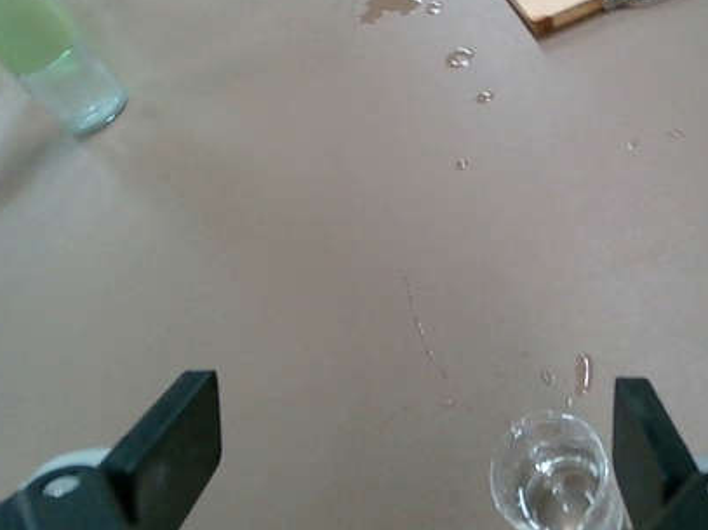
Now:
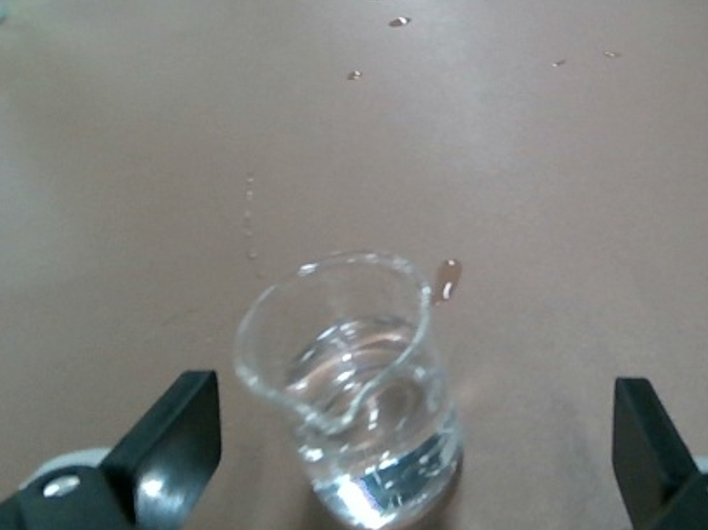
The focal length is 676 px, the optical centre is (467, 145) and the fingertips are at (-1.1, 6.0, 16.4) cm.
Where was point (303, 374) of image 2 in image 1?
[521, 488]
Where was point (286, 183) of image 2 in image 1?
[437, 284]
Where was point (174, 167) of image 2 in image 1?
[340, 270]
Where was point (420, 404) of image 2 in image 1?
[598, 493]
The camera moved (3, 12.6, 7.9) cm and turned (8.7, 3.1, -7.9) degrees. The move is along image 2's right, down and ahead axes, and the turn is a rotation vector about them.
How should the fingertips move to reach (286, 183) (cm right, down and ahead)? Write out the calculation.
In image 1: (437, 284)
Lens distortion: small
Without the rotation = (437, 284) rotated by (-8.7, -3.1, 7.9) degrees = (371, 388)
Shift in y = 388 − 183 = 205 px
Pixels from centre = 388 − 145 = 243 px
Depth = (focal length × move down − pixels from centre × move ahead) / shift = (676 × 12.6 − 243 × 7.9) / 205 = (8517.6 − 1919.7) / 205 = 6597.9 / 205 = 32.2 cm
Right of the camera = (x − centre x) × depth / focal length = (286 − 467) × 32.2 / 676 = -8.6 cm
Down from the camera = (y − centre y) × depth / focal length = (183 − 145) × 32.2 / 676 = 1.8 cm
Offset = (right, down, depth) − fingertips = (-8.6, 1.8, 32.2) − (-1.1, 6.0, 16.4) = (-7.5, -4.2, 15.8) cm
Between the fingers? no
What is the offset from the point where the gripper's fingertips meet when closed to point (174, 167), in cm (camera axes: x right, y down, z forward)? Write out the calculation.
In image 1: (340, 270)
Lens distortion: small
Without the rotation = (340, 270) rotated by (-8.7, -3.1, 7.9) degrees = (272, 359)
Shift in y = 359 − 167 = 192 px
Pixels from centre = 359 − 145 = 214 px
Depth = (focal length × move down − pixels from centre × move ahead) / shift = (676 × 12.6 − 214 × 7.9) / 192 = (8517.6 − 1690.6) / 192 = 6827 / 192 = 35.6 cm
Right of the camera = (x − centre x) × depth / focal length = (174 − 467) × 35.6 / 676 = -15.4 cm
Down from the camera = (y − centre y) × depth / focal length = (167 − 145) × 35.6 / 676 = 1.2 cm
Offset = (right, down, depth) − fingertips = (-15.4, 1.2, 35.6) − (-1.1, 6.0, 16.4) = (-14.3, -4.8, 19.2) cm
Between the fingers? no
